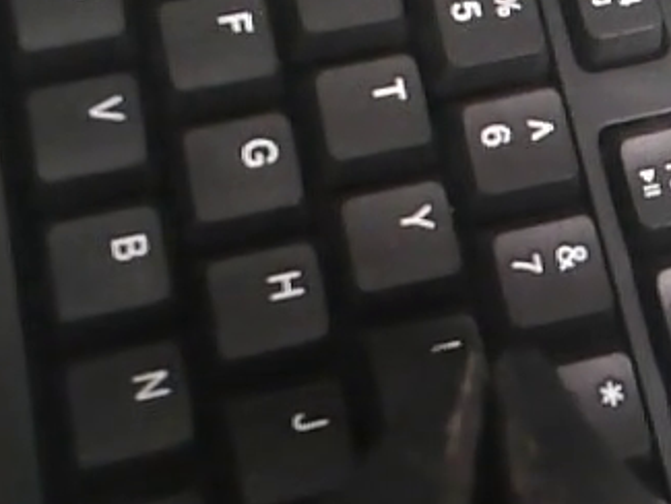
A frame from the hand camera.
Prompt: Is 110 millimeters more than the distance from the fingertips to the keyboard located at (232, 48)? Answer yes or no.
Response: yes

